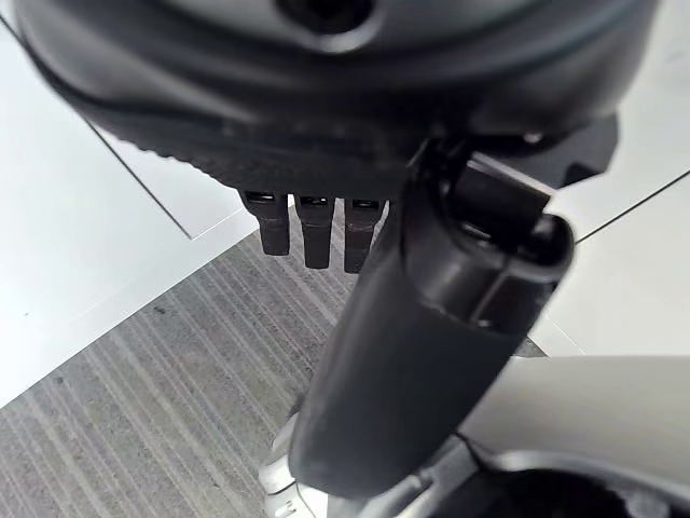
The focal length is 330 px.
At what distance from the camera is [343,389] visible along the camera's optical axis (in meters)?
0.08

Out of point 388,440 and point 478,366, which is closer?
point 478,366

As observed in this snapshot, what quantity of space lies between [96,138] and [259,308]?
1.255 feet

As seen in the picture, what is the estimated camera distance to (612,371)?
9.4 centimetres

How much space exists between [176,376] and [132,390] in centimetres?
7.4

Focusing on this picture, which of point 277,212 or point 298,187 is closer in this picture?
point 298,187

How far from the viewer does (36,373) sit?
56.6 cm

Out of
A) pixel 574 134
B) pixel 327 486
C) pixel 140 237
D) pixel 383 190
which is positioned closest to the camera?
pixel 574 134

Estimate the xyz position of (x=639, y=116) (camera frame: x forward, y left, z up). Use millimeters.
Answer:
(294, -251, 139)

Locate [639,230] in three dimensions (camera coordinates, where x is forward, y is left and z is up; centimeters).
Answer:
(36.9, -31.3, 4.6)

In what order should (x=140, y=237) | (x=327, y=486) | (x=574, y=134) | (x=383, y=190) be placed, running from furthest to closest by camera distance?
1. (x=140, y=237)
2. (x=327, y=486)
3. (x=383, y=190)
4. (x=574, y=134)

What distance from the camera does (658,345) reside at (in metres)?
0.46

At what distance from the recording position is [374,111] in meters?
0.05

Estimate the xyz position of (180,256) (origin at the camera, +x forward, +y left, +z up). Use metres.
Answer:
(0.638, 0.347, 0.029)

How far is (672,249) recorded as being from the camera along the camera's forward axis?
35.4 cm

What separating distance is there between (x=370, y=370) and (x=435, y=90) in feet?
0.17

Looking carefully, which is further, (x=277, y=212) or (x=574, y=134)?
(x=277, y=212)

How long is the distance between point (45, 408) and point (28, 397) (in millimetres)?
37

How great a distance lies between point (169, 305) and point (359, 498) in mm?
658

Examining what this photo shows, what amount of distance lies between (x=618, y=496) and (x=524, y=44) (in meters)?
0.08

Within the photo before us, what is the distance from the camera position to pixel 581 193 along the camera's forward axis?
1.298 feet

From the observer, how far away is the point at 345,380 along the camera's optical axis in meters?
0.08

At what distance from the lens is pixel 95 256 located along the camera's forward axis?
49.2 centimetres
